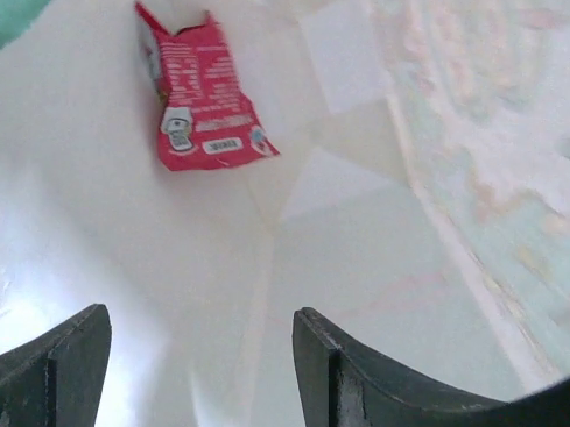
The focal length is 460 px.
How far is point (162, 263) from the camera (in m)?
0.253
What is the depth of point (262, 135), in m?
0.296
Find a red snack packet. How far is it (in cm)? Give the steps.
Location: (199, 94)
Edge pixels: (198, 25), (220, 168)
Span in the image = √((220 - 198)² + (168 - 25)²) = 145 px
Real span ≈ 8.5 cm
Depth = focal length × real span / span in the image = 460 × 8.5 / 145 = 27.0 cm
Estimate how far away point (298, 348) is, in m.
0.137
